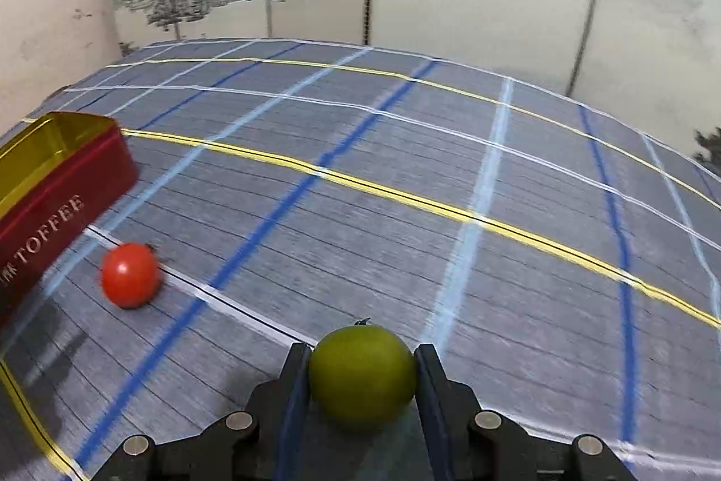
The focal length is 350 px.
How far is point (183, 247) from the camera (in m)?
0.176
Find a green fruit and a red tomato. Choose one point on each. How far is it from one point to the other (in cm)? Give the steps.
Green fruit: at (362, 376), depth ≈ 9.9 cm
Red tomato: at (130, 274), depth ≈ 13.2 cm
Difference across the image ≈ 10.7 cm
Depth difference = 13.2 - 9.9 = 3.3 cm
Total distance = √(difference across the image² + depth difference²) = √(10.7² + 3.3²) = 11.2 cm
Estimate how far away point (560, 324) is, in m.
0.152
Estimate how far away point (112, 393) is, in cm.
11.8
